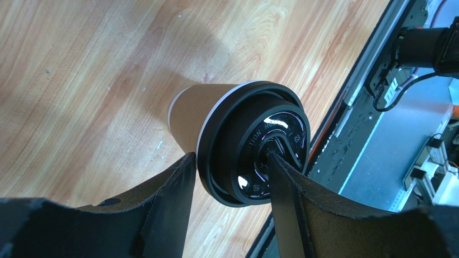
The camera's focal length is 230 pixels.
**left/right distance from the fingertips to the black lid at 245,134
(in centimeters)**
0.8 right

**With 7 centimeters more along my pointing direction, would I still be short of the coffee cup at 189,115? Return a boolean.**
false

**From the wrist camera view, is the coffee cup at 189,115 on the gripper's left side? Return a boolean.**
true

